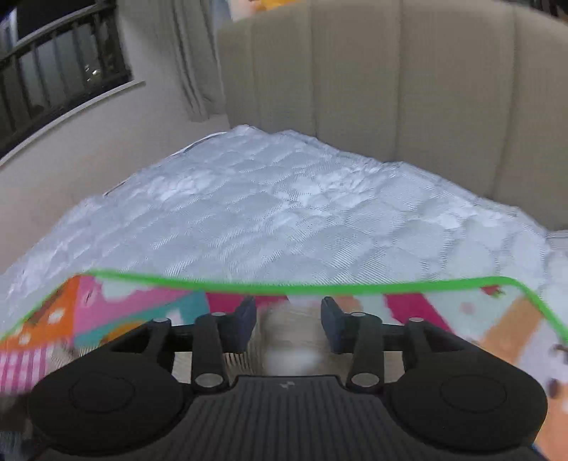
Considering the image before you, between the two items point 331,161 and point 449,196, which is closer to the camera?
point 449,196

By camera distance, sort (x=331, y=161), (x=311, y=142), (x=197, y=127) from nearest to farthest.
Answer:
(x=331, y=161) < (x=311, y=142) < (x=197, y=127)

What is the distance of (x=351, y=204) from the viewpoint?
33.0 centimetres

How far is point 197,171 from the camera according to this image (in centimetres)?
42.8

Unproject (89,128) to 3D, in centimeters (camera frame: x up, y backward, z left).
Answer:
(58.7, -100.9, 103.5)

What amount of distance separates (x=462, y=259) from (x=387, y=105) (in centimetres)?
30.9

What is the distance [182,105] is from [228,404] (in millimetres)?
1603

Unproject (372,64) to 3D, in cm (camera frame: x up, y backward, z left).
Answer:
(31.2, -37.7, -15.0)

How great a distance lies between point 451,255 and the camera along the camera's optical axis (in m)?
0.245

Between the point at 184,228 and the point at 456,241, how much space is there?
1.091ft

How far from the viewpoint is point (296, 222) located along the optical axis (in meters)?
0.313

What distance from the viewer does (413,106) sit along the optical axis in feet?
1.213

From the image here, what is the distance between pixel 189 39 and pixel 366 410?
61.51 inches

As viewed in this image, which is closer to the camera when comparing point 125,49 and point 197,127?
point 125,49

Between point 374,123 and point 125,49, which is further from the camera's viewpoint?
point 125,49

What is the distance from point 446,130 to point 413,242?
0.749 feet

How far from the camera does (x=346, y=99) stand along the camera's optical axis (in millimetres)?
456

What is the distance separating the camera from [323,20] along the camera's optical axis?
384mm

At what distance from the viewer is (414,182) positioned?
36.0 centimetres

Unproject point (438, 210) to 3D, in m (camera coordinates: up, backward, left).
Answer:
(0.041, -0.311, -0.199)

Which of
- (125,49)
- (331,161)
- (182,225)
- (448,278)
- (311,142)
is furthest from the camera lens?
(125,49)

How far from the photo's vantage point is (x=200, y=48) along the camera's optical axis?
1.088 meters

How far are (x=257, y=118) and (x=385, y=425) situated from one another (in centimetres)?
73.8
